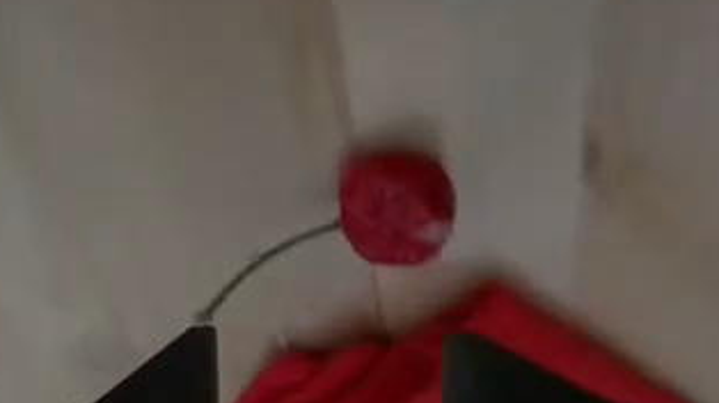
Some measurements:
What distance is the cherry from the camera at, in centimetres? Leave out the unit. 14.5
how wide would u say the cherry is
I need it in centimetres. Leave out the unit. 2.2
